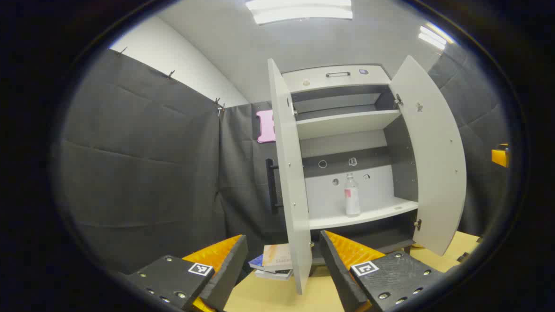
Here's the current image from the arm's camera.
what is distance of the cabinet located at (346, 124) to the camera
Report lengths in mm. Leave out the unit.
649
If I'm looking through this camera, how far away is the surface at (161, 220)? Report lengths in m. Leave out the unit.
0.532
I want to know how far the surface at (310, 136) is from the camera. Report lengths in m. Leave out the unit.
0.821
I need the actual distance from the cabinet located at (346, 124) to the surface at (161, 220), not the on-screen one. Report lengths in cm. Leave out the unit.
107.5
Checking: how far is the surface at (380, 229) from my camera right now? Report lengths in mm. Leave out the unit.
594
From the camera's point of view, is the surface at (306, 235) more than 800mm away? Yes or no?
No.
